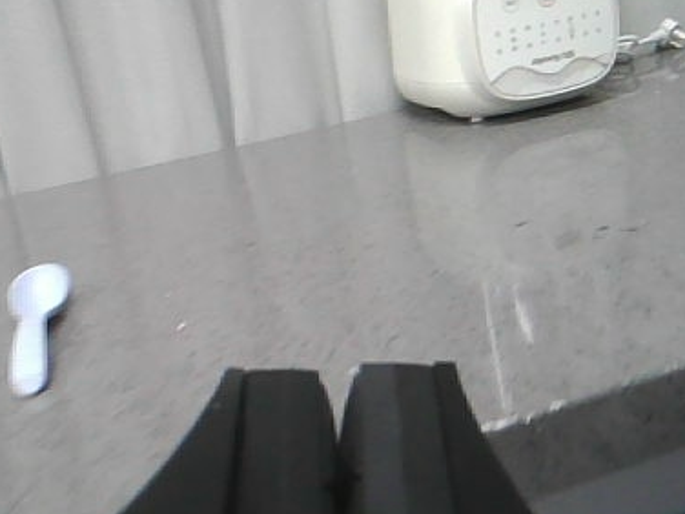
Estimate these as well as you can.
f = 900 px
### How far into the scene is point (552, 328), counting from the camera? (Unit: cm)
45.6 centimetres.

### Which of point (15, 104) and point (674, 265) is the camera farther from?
Point (15, 104).

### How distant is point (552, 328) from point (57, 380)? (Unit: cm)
26.4 centimetres.

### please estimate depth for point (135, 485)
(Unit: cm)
38.3 centimetres.

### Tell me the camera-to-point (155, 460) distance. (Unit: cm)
40.2 centimetres.

